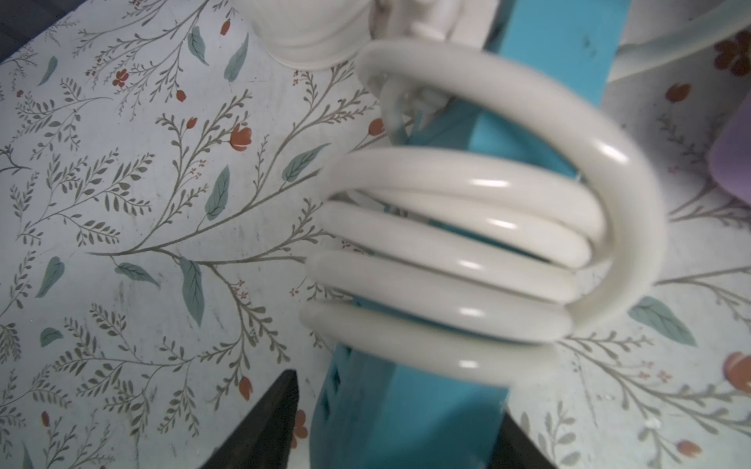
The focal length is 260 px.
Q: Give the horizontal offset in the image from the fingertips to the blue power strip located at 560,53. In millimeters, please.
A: 38 millimeters right.
